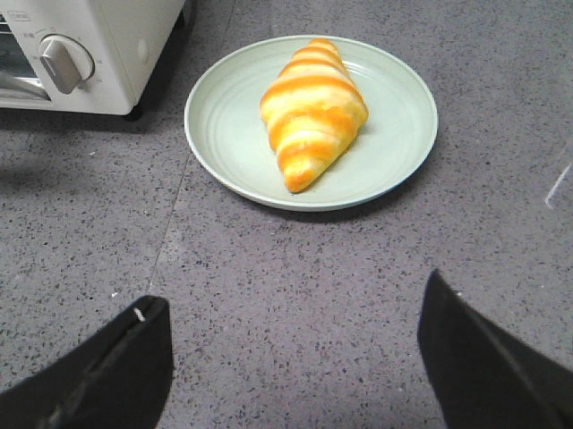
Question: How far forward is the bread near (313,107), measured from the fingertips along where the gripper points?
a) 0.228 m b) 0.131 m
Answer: a

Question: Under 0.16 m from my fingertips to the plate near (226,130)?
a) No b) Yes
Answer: a

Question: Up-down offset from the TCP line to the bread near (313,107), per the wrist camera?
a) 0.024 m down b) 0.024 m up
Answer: b

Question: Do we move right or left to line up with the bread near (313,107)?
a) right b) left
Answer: a

